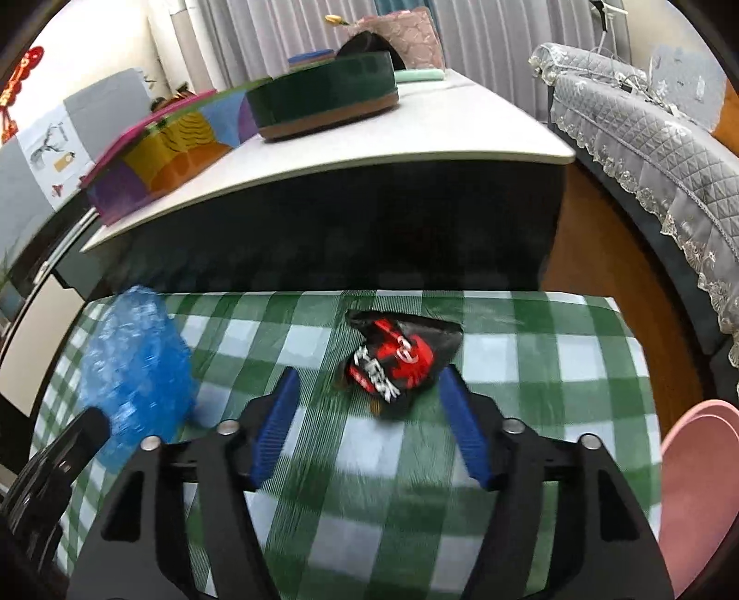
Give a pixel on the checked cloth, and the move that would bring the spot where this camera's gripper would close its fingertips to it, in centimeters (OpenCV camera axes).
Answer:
[530, 364], offset (9.2, -0.2, 1.2)

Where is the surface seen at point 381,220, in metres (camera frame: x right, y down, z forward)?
(0.007, -0.048, 0.161)

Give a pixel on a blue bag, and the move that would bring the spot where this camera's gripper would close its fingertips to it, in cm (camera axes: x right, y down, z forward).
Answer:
(136, 364), offset (-11.8, -0.6, -2.5)

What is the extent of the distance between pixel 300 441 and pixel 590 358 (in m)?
0.179

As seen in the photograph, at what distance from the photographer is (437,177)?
13.4cm

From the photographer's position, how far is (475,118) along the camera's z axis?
161 mm

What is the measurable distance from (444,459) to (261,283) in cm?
19.0

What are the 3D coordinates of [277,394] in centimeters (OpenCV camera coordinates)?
(-3.3, 3.3, 9.4)

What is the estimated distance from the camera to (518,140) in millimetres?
122

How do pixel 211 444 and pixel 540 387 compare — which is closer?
pixel 211 444

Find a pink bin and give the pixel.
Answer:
[697,485]

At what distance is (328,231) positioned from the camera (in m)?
0.174

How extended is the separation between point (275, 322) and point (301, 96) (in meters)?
0.183

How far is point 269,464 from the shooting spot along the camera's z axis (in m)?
0.071

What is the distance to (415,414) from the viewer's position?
14.1cm

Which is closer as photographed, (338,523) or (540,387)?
(338,523)

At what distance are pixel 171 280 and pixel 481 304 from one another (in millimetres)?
301

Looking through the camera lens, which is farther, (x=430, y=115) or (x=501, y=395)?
(x=430, y=115)

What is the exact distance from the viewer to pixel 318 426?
14.7 centimetres

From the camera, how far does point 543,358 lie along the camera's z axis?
0.141 meters
